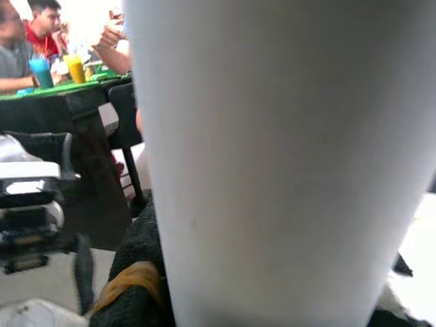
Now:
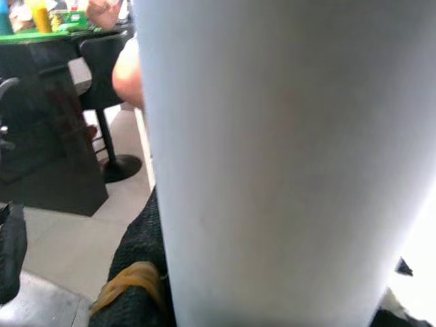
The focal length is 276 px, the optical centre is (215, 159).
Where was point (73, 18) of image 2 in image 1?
[103, 69]
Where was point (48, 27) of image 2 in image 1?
[82, 78]
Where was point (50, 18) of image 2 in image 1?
[84, 70]
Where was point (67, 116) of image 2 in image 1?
[97, 155]
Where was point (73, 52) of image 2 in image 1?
[103, 98]
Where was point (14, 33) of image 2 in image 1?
[54, 85]
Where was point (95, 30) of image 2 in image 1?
[122, 77]
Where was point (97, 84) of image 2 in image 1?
[124, 125]
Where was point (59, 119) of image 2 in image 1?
[91, 159]
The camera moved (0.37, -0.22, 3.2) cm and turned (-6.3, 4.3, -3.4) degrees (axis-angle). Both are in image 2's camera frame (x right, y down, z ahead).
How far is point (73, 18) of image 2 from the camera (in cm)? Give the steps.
In image 1: (103, 69)
Lens distortion: small
With the camera's turn undone = (103, 69) rotated by (6.3, -4.3, 3.4) degrees = (79, 22)
Disparity in x = 79 - 73 = 6 px, too small to triangulate
Depth by eye ~ 90.1 cm
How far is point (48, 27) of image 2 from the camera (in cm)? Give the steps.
In image 1: (82, 78)
Lens distortion: small
With the camera's turn undone = (82, 78) rotated by (6.3, -4.3, 3.4) degrees = (56, 30)
Disparity in x = 56 - 48 = 8 px, too small to triangulate
Depth by eye ~ 89.9 cm
